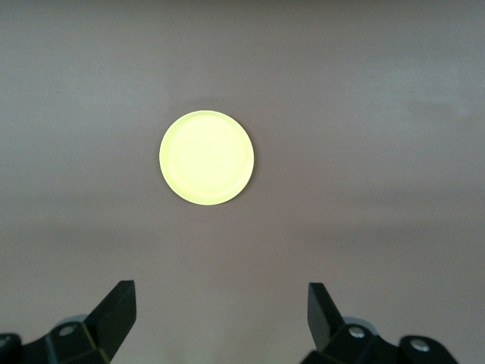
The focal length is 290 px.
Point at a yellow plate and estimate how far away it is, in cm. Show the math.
Position in the image: (206, 158)
Endpoints: (159, 157), (254, 157)
Span in pixels = 254 - 159 = 95 px
Physical span: about 18.7 cm
Depth = focal length * physical span / span in pixels = 290 * 18.7 / 95 = 57.1 cm
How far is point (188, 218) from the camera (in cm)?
61.5
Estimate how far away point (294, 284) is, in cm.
63.3
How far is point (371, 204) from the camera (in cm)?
59.9
